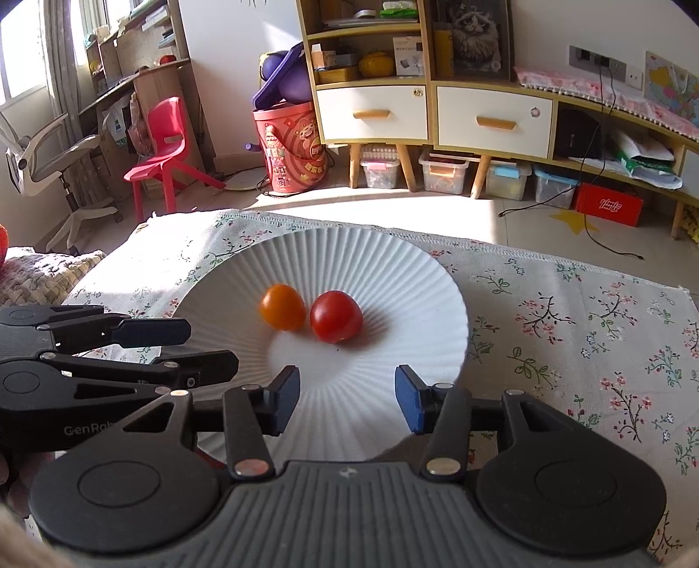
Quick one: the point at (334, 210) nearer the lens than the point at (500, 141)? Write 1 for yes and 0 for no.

0

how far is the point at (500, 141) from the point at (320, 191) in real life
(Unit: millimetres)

692

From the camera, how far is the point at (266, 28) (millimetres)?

1017

